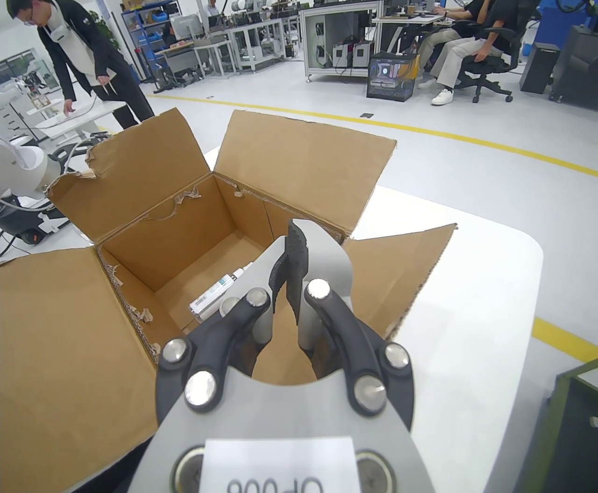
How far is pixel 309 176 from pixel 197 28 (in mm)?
5690

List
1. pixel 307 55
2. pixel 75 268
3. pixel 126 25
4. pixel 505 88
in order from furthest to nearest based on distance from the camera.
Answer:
pixel 126 25
pixel 307 55
pixel 505 88
pixel 75 268

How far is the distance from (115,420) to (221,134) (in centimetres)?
269.8

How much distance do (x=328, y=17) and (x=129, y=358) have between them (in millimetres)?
3908

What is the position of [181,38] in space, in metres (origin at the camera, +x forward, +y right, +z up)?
(3.990, -2.042, 3.784)

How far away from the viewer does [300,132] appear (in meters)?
0.319

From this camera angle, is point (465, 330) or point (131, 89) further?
point (131, 89)

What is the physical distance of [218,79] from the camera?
4199 mm

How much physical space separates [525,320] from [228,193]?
1.747 ft

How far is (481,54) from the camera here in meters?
1.870

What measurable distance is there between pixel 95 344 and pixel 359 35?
4.057 meters

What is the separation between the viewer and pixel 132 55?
4.263 meters

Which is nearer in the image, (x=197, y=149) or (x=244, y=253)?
(x=197, y=149)

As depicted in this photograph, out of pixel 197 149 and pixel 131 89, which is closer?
pixel 197 149

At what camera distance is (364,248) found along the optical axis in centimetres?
22.4

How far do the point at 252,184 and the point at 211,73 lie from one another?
17.928 ft

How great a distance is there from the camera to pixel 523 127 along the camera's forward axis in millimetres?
1716

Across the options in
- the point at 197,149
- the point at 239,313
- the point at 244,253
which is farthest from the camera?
the point at 244,253

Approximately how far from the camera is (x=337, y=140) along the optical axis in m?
0.286

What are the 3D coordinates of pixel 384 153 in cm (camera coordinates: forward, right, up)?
(25.1, 10.7, 9.7)

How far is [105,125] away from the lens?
3.258 metres

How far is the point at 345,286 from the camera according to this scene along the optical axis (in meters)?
0.096

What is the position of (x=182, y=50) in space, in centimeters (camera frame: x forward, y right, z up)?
(399.9, -201.3, 353.2)
